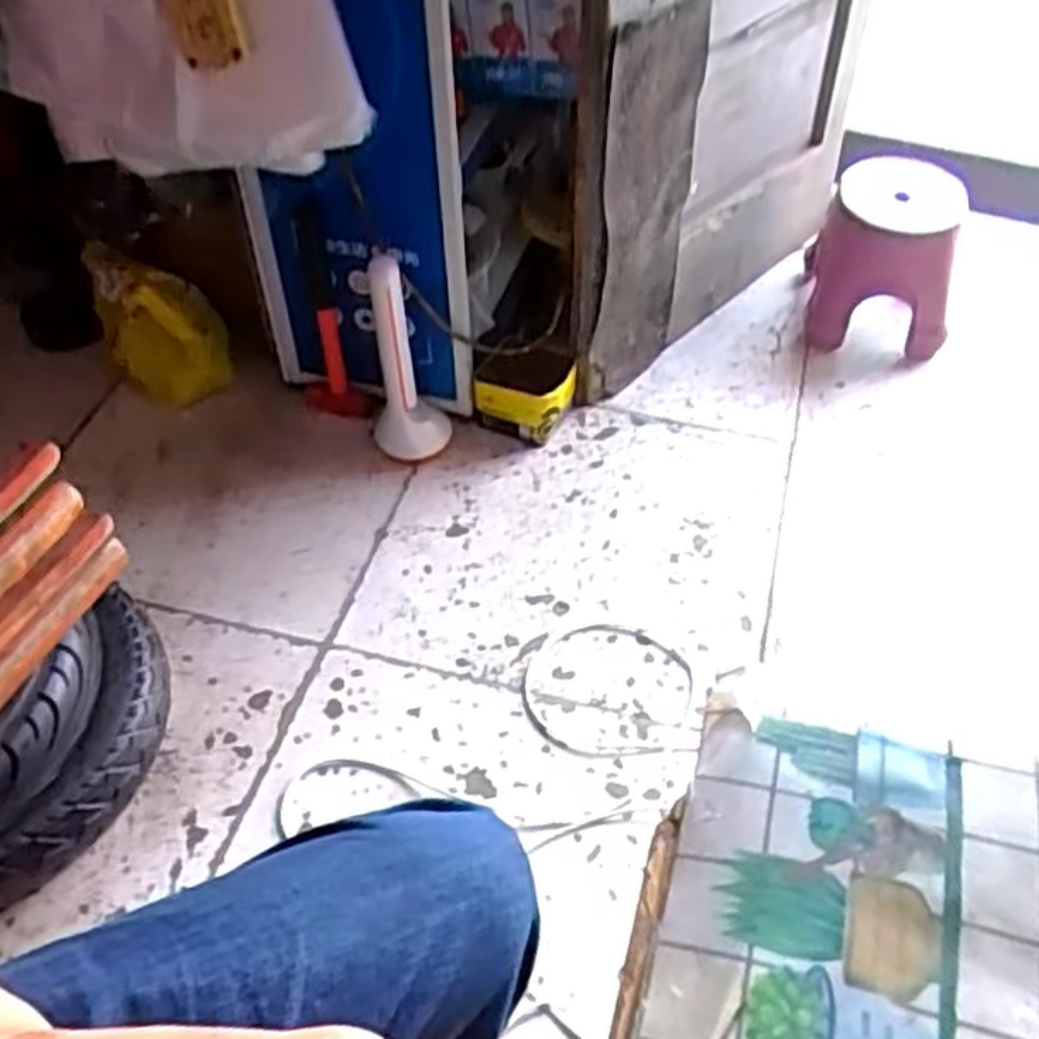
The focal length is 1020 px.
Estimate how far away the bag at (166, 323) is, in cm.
150.8
